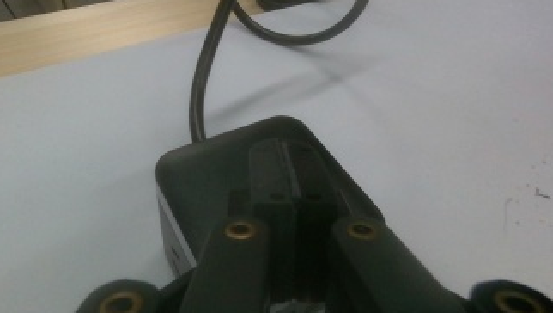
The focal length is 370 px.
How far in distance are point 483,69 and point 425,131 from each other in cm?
10.2

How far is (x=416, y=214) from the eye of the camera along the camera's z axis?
0.197m

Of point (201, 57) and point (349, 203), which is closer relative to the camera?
point (349, 203)

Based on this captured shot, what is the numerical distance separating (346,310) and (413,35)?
294mm

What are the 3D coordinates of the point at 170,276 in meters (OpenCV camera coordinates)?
(-0.044, 0.050, 0.153)

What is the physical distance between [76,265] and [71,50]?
0.605ft

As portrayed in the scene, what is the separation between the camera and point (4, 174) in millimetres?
168

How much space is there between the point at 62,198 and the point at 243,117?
105 mm

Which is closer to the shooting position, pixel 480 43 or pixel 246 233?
pixel 246 233

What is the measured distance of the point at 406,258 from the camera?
66 millimetres

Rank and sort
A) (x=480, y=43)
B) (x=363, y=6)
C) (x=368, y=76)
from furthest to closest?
(x=480, y=43)
(x=368, y=76)
(x=363, y=6)

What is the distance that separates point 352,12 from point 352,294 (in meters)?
0.213

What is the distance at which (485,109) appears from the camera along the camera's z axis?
0.266 metres

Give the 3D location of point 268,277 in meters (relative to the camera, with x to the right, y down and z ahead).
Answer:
(-0.001, 0.021, 0.064)

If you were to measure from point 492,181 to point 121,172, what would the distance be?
0.204m

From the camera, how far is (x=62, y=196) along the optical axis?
0.547ft

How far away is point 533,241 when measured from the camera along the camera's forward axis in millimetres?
199

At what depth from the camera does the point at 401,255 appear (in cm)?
6.6

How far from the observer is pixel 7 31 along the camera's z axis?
267 mm

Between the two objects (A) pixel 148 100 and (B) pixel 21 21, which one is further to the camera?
(B) pixel 21 21

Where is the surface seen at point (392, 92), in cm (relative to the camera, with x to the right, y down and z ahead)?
(7.8, -4.4, 26.1)

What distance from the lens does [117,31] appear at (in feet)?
0.946

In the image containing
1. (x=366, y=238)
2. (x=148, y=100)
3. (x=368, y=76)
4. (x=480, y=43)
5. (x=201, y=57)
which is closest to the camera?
(x=366, y=238)
